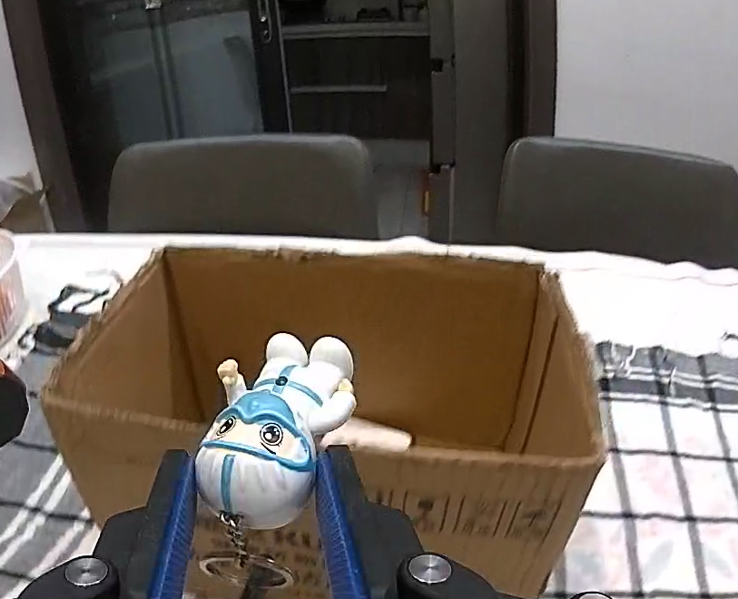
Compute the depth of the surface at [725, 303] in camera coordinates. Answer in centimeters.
About 55.1 cm
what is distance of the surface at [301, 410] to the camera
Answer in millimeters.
About 121 mm
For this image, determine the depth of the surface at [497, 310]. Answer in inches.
About 12.6 in
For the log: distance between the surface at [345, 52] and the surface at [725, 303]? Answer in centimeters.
About 298.3 cm
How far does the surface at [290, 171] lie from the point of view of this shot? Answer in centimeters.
About 68.4 cm
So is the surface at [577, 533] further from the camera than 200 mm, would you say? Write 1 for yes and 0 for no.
1
